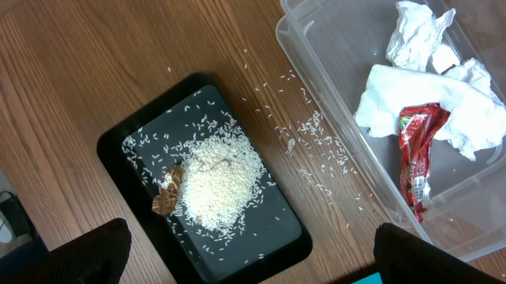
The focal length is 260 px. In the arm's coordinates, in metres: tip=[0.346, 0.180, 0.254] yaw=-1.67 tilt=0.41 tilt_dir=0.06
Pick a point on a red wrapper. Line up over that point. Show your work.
Red wrapper: at (424, 118)
Where the gripper would land: (266, 157)
Offset right in the picture ~ 0.184 m
Offset up in the picture ~ 0.052 m
Picture right, in the arm's axes = (cos(yaw), sin(yaw)) = (cos(-1.67), sin(-1.67)) = (-0.099, -0.995)
Picture up, in the arm's axes = (-sin(yaw), cos(yaw)) = (0.995, -0.099)
Move = offset right * picture right + offset up * picture up = 0.184 * (-0.099, -0.995) + 0.052 * (0.995, -0.099) = (0.034, -0.188) m
Goal = tip + move = (0.346, 0.180) + (0.034, -0.188) = (0.380, -0.008) m
Length of the move = sqrt(0.034**2 + (-0.188)**2) = 0.191 m
Lined up already (within 0.02 m)? 0.191 >= 0.02, so no
